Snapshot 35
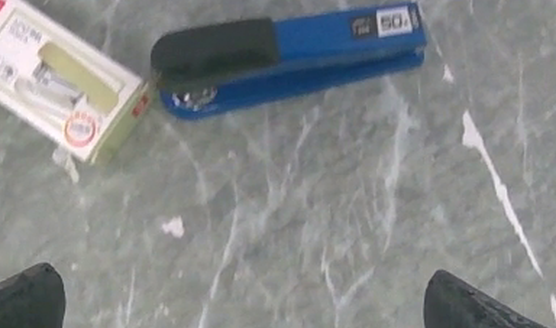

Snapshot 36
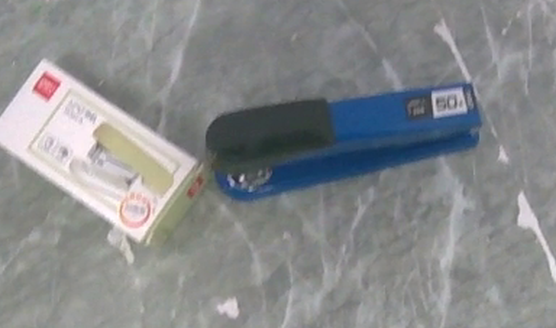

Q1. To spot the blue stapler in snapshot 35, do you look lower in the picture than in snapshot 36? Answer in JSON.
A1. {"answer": "no"}

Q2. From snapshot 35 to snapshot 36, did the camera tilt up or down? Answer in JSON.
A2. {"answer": "up"}

